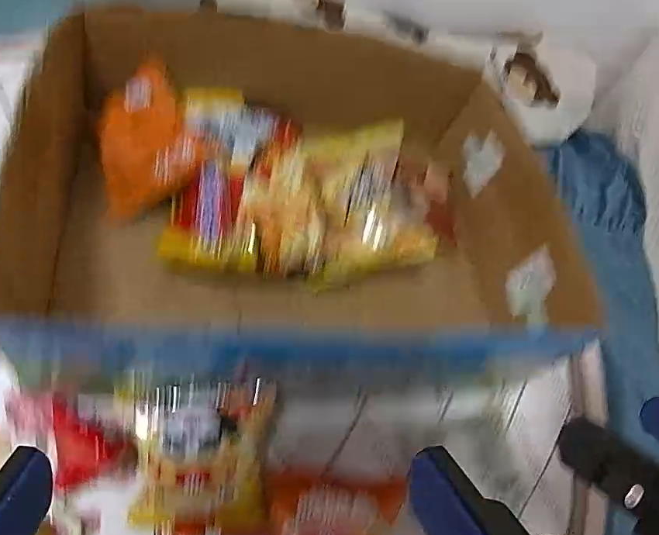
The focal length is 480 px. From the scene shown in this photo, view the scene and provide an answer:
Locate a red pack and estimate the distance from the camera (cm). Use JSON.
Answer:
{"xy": [78, 441], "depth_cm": 21.6}

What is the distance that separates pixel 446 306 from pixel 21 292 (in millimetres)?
282

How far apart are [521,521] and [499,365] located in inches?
5.87

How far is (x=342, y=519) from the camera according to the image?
0.24 m

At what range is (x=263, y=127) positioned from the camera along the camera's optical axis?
341mm

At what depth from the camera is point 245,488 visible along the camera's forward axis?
235 millimetres

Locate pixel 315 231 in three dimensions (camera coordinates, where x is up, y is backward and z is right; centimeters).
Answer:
(2.3, -31.1, -0.9)

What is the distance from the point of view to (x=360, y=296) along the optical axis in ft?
1.07

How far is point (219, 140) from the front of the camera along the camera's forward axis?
0.31 m

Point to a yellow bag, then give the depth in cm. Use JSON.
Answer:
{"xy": [206, 457], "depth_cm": 22.2}

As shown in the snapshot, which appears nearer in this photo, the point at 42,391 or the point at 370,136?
the point at 42,391

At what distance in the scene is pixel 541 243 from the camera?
12.47 inches

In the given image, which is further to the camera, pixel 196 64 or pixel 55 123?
pixel 196 64

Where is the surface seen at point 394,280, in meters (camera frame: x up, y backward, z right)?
(-0.009, -0.343, 0.047)

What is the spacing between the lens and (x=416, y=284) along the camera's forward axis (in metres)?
0.35

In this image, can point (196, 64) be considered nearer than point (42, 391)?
No

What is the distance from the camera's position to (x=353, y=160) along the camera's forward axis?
1.120 feet

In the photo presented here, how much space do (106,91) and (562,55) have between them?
3.752 feet

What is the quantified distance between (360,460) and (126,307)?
171 millimetres
